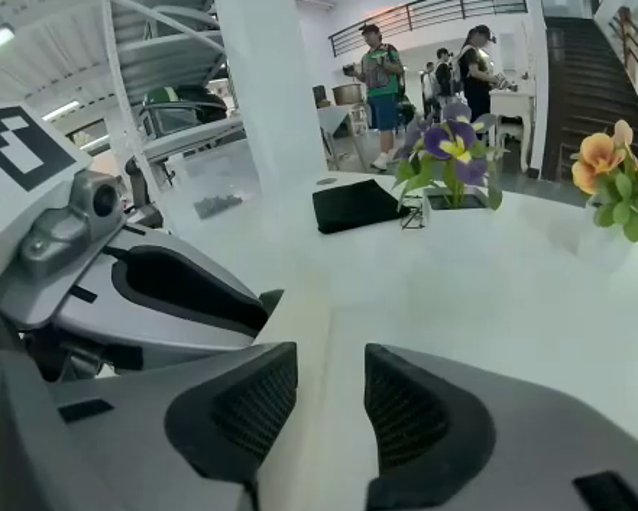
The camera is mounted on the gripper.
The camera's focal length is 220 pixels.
| estimated depth of the spot at pixel (460, 113) (m) | 0.16 |
| nearer of the spot at pixel (143, 259) and the spot at pixel (294, 248) | spot at pixel (143, 259) |
| closest to lens, the spot at pixel (342, 245) or the spot at pixel (171, 93) | spot at pixel (342, 245) |
